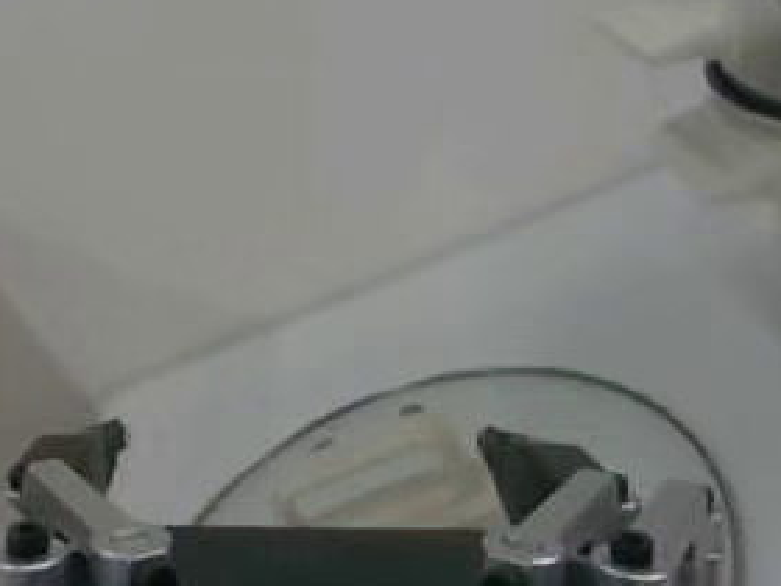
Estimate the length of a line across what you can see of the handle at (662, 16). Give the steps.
Real size ≈ 7.0 cm
Opposite edges: (595, 25), (780, 2)
Size in the image = √((780 − 595)² + (25 − 2)²) = 186 px
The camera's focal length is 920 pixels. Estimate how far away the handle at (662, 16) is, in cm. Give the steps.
Distance = focal length × real size ÷ size in the image = 920 × 7.0 ÷ 186 = 34.6 cm
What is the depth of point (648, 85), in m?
0.643
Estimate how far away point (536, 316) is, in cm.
55.9
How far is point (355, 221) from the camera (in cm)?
68.3
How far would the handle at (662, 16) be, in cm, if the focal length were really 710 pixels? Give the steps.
Distance = focal length × real size ÷ size in the image = 710 × 7.0 ÷ 186 = 26.7 cm
